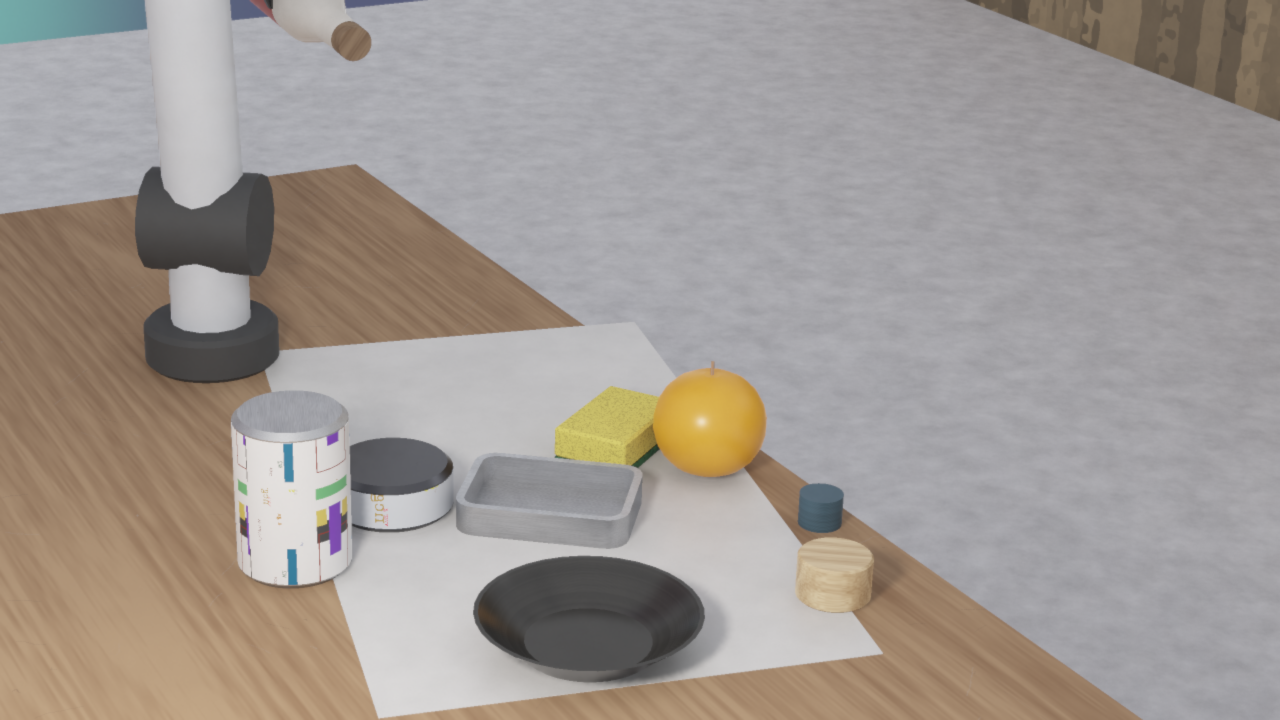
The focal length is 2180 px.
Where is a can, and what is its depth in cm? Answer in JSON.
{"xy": [292, 488], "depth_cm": 136.4}
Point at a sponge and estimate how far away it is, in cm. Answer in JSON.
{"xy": [610, 429], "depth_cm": 156.4}
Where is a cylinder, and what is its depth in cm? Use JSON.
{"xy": [834, 575], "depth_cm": 137.7}
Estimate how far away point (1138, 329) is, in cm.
411.1
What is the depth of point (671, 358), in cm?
391.4
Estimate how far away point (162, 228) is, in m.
1.654
